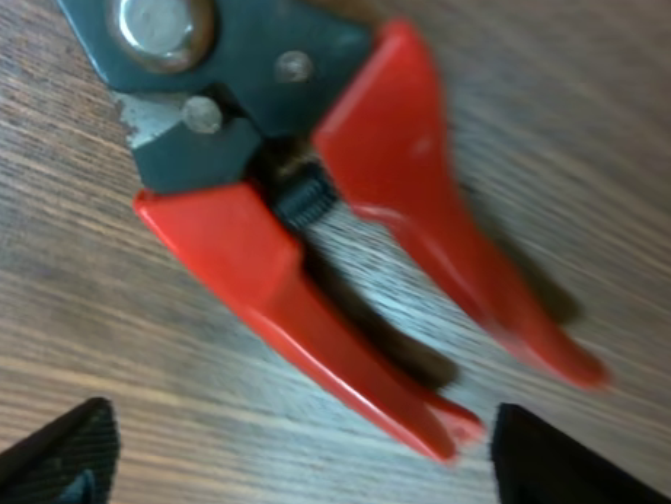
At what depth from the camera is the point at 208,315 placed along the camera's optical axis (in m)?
0.10

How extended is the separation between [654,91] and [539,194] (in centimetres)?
2.6

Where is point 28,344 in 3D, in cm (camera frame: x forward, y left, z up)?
(9.8, 6.7, -2.0)

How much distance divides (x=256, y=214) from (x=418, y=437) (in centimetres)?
6.9

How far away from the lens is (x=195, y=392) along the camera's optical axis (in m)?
0.11

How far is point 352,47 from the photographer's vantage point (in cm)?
6.7

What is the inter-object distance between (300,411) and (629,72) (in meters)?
0.10

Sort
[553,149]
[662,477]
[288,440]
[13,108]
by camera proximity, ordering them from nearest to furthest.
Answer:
1. [13,108]
2. [553,149]
3. [288,440]
4. [662,477]

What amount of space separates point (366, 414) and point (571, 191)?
0.06 m

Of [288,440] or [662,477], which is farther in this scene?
[662,477]

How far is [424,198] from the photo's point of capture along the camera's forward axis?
8.3 cm

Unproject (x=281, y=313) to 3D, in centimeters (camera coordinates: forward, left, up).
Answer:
(8.8, 1.0, -1.2)

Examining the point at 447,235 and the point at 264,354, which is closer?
the point at 447,235

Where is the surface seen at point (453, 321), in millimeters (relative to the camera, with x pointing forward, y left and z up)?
(114, -28, -16)

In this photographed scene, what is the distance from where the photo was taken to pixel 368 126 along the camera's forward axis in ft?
0.24

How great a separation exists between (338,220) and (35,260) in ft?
0.20

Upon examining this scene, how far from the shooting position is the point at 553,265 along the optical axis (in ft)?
0.36

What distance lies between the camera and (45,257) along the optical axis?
0.09 m

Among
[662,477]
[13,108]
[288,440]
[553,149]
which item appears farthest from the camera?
[662,477]

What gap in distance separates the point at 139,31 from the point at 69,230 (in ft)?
0.14

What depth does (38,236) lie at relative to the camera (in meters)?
0.09

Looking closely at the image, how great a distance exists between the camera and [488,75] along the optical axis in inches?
3.31

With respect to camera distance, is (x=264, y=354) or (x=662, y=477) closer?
(x=264, y=354)
